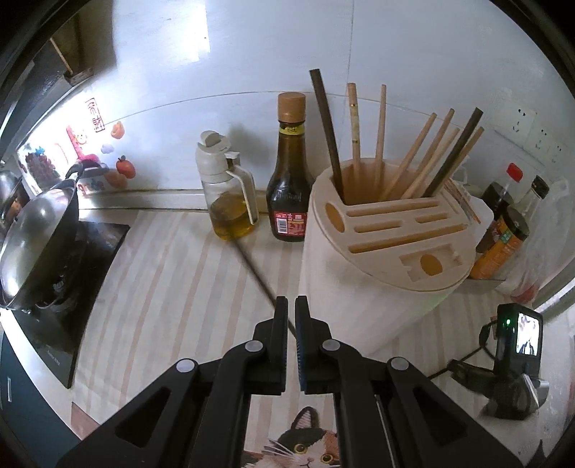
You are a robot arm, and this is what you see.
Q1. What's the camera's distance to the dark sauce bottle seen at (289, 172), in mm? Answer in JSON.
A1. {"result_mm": 282}

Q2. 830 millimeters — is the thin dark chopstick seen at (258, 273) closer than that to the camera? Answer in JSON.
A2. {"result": true}

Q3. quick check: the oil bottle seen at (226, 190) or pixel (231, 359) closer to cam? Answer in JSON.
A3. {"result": "pixel (231, 359)"}

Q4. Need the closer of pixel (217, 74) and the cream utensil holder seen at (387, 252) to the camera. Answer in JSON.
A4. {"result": "cream utensil holder seen at (387, 252)"}

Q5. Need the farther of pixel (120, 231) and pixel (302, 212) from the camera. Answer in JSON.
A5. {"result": "pixel (120, 231)"}

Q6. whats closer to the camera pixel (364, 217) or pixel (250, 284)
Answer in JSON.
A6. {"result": "pixel (364, 217)"}

